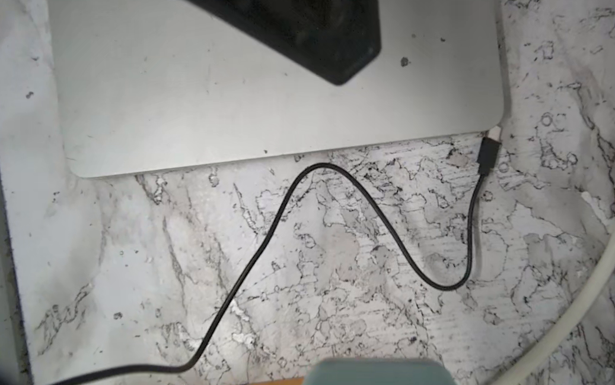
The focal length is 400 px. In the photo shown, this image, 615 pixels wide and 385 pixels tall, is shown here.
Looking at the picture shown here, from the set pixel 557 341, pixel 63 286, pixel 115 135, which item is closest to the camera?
pixel 557 341

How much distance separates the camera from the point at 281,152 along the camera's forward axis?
0.644ft

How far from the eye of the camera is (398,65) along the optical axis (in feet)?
0.615

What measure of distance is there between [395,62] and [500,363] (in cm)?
15.1

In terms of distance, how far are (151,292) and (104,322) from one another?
1.11 inches

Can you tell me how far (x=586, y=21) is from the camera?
0.184 m

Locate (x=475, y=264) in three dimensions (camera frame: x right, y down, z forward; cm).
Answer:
(8.6, 3.4, 19.2)

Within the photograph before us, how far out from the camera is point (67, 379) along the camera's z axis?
9.10 inches

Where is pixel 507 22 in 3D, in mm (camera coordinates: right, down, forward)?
(104, -83, 192)

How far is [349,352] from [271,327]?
0.042 meters

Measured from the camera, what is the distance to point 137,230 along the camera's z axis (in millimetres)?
224

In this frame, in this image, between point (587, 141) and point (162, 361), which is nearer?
point (587, 141)

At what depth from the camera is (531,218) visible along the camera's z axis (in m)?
0.188

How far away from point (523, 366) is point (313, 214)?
12.7cm

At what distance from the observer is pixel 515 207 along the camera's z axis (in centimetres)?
18.9

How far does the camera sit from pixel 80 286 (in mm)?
230

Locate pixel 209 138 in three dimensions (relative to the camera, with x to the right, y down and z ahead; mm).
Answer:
(-44, -24, 202)

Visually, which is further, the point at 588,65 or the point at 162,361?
the point at 162,361

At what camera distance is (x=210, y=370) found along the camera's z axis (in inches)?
8.50

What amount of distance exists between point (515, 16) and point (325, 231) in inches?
5.63

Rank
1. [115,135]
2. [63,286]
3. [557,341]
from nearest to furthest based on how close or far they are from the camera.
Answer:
[557,341]
[115,135]
[63,286]

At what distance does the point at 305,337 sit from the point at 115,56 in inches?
6.15

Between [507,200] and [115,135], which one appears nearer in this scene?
[507,200]
